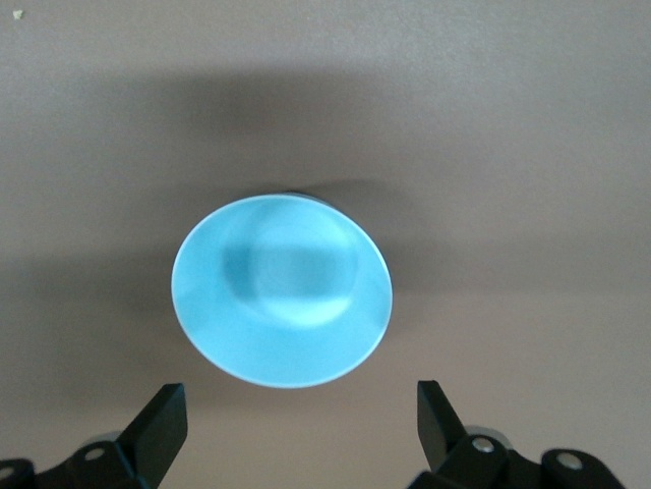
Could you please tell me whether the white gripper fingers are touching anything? The gripper fingers are actually black, and they don't appear to be holding anything.
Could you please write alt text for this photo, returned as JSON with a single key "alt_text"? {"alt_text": "A light blue bowl on a plain greyish surface, with two black gripper fingers at the bottom edge of the view."}
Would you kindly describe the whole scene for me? A round, light blue bowl sits near the middle of a plain grey-beige surface, with soft shadows around it. Two black gripper fingers reach in from the bottom left and bottom right corners.
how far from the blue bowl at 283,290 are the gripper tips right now 9.9 centimetres, roughly.
